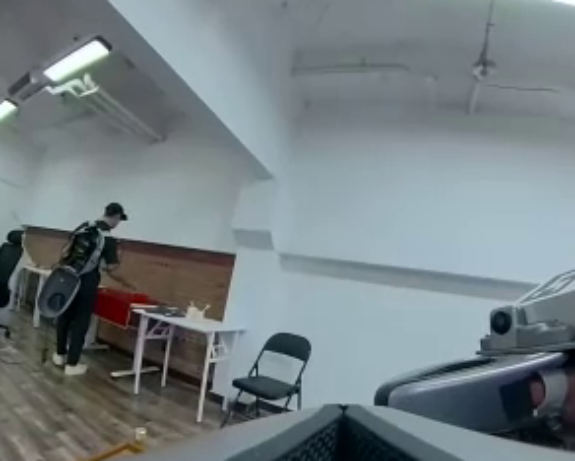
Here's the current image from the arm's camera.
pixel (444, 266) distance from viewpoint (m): 2.13
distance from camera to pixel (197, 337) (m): 2.95
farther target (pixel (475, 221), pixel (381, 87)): pixel (381, 87)
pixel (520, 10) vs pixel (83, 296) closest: pixel (520, 10)
